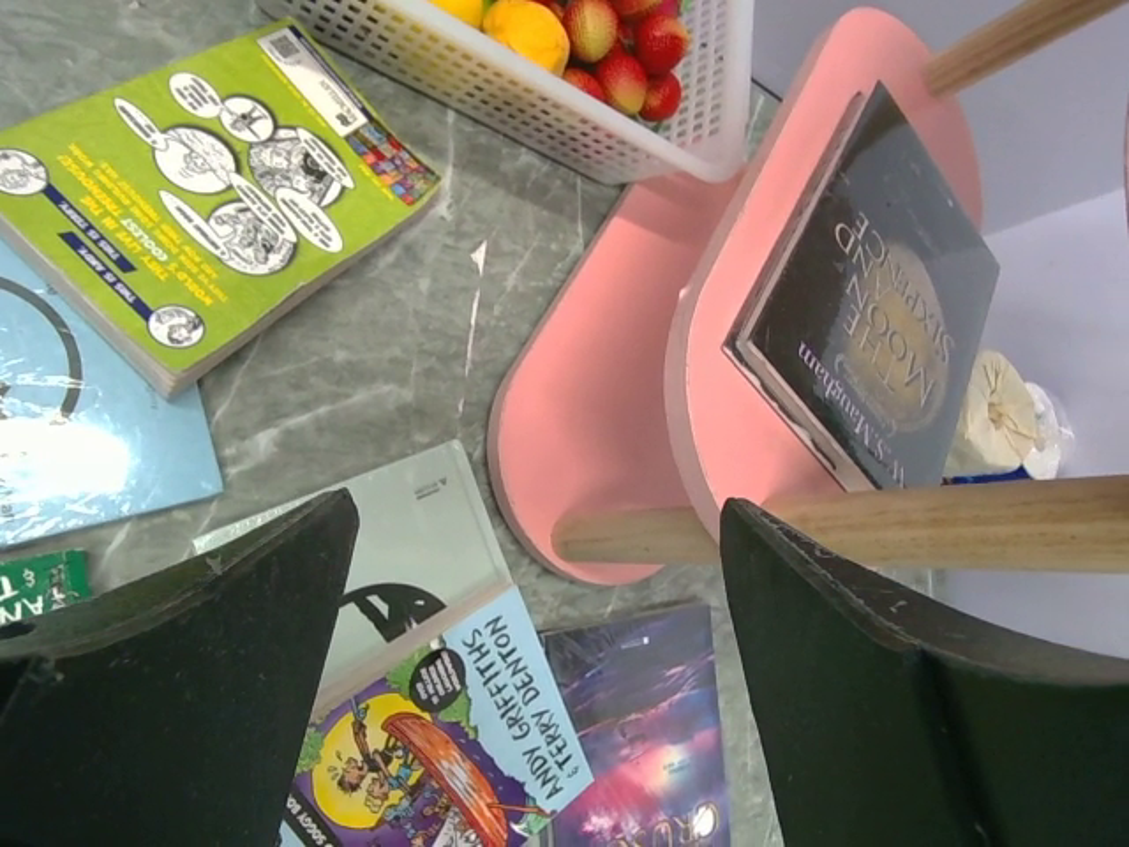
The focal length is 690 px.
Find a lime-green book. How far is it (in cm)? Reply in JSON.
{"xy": [186, 202], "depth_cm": 33.6}
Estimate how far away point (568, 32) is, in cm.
43.7
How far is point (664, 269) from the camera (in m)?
0.531
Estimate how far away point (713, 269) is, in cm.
31.5
